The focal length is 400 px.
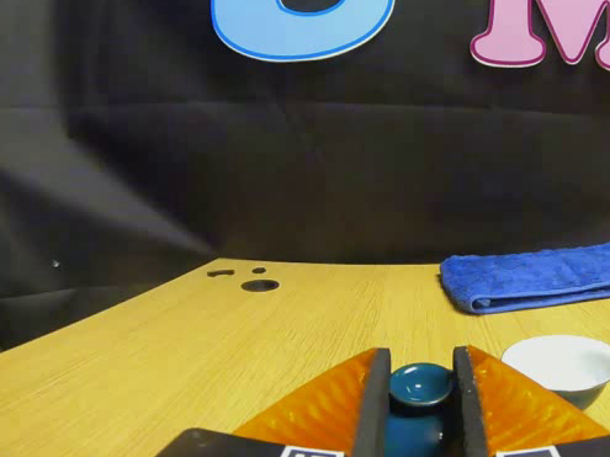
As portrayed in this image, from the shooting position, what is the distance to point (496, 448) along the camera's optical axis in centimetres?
7.2

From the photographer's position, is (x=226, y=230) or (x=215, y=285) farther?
(x=226, y=230)

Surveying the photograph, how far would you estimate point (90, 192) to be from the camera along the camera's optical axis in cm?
62.4

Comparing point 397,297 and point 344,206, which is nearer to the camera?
point 397,297

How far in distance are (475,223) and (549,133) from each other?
0.198m

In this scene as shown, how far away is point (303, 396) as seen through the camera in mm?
114

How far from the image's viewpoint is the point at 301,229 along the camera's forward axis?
24.75 inches

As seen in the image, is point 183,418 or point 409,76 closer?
point 183,418

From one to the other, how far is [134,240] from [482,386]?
0.652 metres

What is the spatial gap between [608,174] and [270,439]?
651 millimetres

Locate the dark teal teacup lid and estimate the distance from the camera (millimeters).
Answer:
(420,386), 124 millimeters

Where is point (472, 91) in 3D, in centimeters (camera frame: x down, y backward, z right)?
(-22.3, -49.5, 23.4)

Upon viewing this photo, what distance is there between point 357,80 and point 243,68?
175 mm

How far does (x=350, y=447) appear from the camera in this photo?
0.274 feet

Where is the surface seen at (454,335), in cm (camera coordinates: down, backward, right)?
(12.1, -34.7, 13.5)

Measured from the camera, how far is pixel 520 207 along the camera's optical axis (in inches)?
21.27

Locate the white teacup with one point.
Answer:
(563,365)

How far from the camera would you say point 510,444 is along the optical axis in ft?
0.238

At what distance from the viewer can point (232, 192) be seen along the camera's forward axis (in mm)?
622
